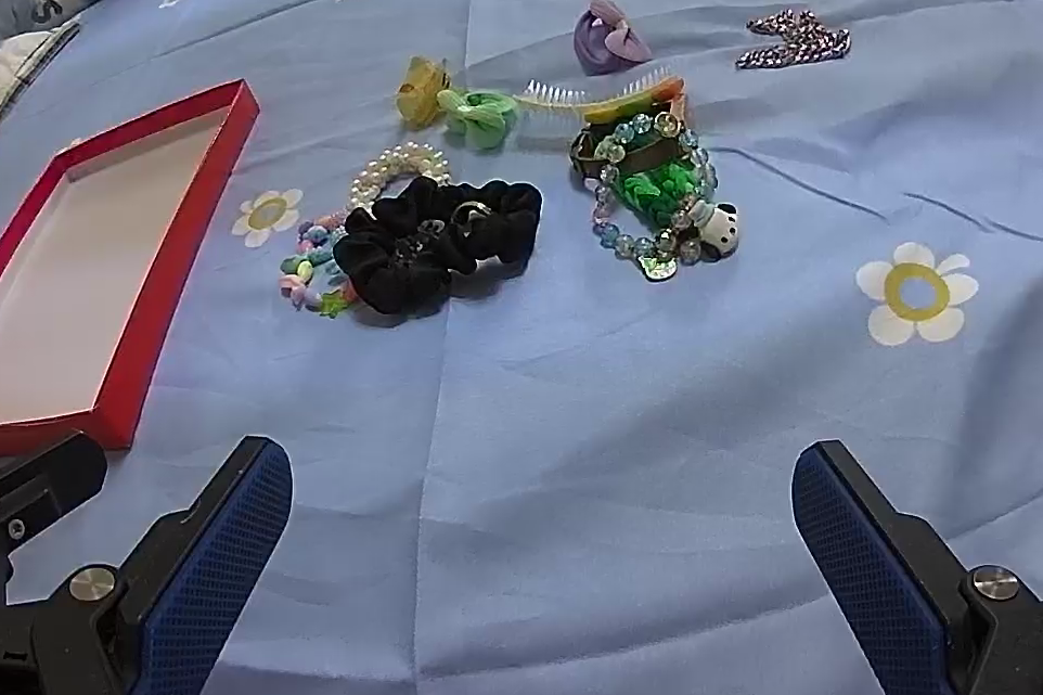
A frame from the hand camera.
Seen from the camera, which is farther off, the sparkly bow clip @ (604, 40) or the black scrunchie @ (399, 255)? -> Ranking the sparkly bow clip @ (604, 40) and the black scrunchie @ (399, 255) by depth, the farther comes out as the sparkly bow clip.
What is the maximum extent of the black scrunchie @ (399, 255)? -> In the real world, the longest dimension of the black scrunchie @ (399, 255) is about 3 inches.
